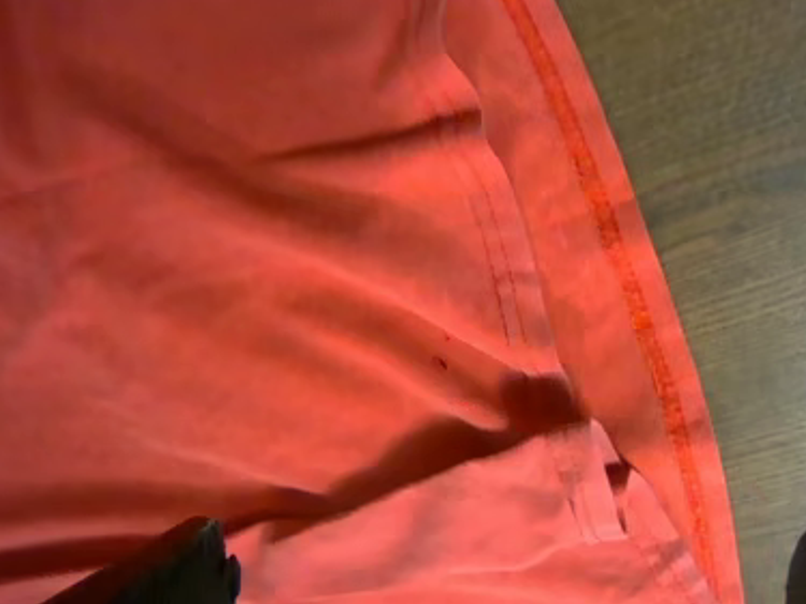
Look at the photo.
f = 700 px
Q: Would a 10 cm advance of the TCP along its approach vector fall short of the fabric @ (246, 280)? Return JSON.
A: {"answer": true}
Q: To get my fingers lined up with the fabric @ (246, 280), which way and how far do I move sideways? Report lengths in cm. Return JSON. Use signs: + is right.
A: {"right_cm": -9.7}
